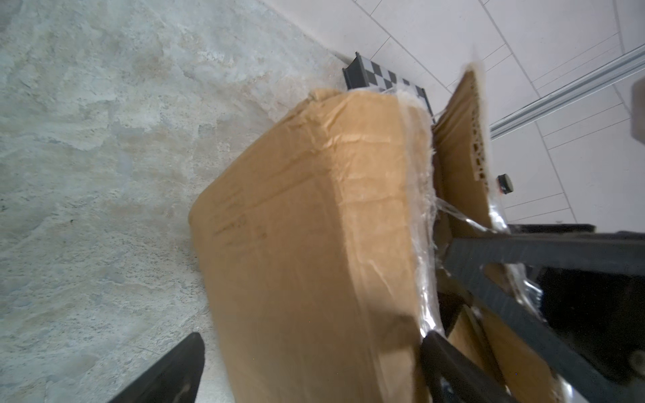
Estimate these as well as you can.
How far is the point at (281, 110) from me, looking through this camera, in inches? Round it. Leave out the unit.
13
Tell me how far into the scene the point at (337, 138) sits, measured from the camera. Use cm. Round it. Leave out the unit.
8
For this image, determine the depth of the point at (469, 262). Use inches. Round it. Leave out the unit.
4
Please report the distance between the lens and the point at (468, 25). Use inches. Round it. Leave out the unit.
17
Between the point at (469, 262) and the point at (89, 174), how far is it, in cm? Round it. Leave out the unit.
27
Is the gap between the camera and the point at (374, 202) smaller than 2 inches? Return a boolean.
false
